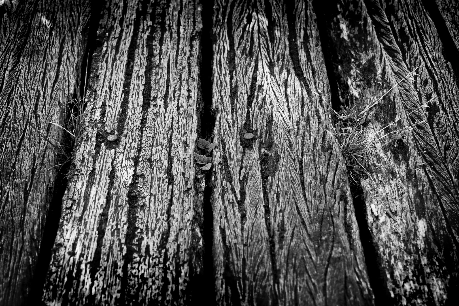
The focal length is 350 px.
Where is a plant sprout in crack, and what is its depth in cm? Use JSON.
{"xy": [204, 157], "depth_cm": 46.2}
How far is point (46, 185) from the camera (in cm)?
45.5
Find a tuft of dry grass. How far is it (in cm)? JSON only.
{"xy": [356, 133], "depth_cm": 48.8}
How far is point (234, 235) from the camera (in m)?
0.424
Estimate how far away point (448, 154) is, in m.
0.479
